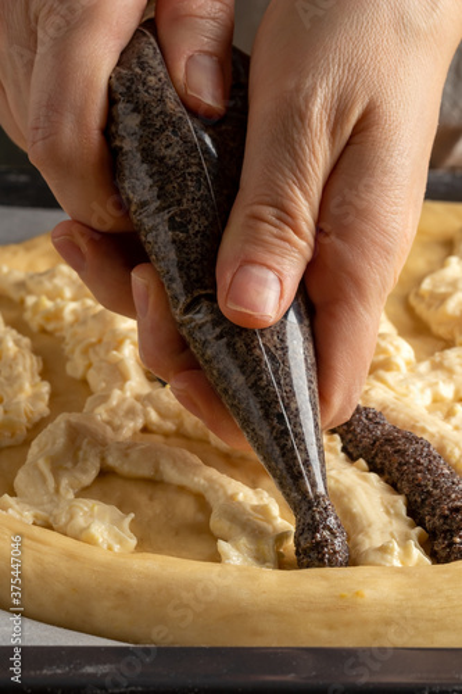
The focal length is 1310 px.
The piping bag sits 15.6 inches from the camera.
